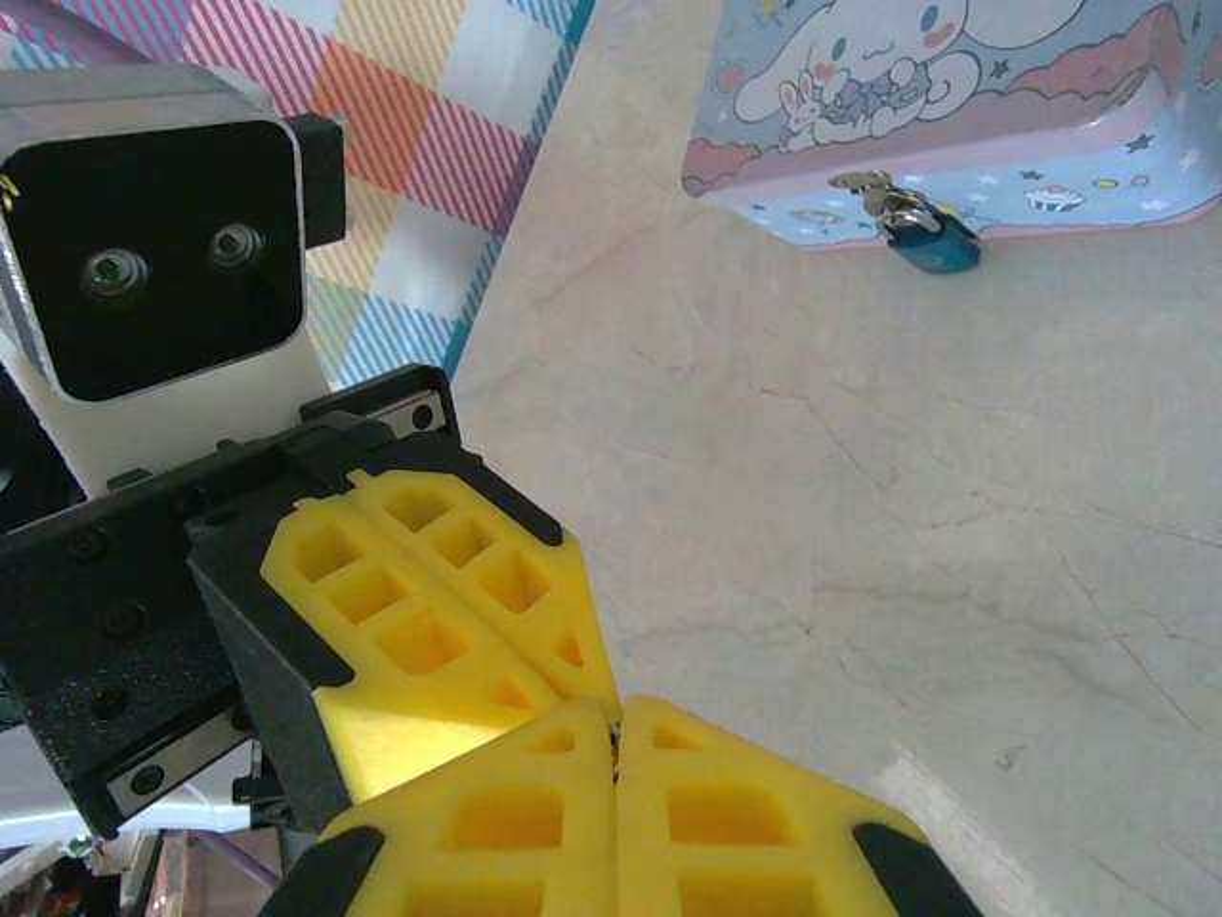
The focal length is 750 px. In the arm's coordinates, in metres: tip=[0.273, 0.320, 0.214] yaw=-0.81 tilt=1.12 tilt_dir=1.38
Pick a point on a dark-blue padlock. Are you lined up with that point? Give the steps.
Dark-blue padlock: pixel (930, 239)
Going straight down, the gripper lands at: (1158, 738)
Offset right in the image ≈ -0.023 m
Offset up in the image ≈ 0.172 m
Image right, in the arm's axes = (cos(yaw), sin(yaw)) = (cos(-0.81), sin(-0.81)) = (0.689, -0.724)
Image up, in the arm's axes = (-sin(yaw), cos(yaw)) = (0.724, 0.689)
Move = offset right × image right + offset up × image up = -0.023 × (0.689, -0.724) + 0.172 × (0.724, 0.689) = (0.109, 0.135) m
Goal = tip + move = (0.273, 0.320) + (0.109, 0.135) = (0.382, 0.455) m
Length of the move = √(0.109² + 0.135²) = 0.174 m
Lined up (within 0.02 m)? 0.174 ≥ 0.02, so no
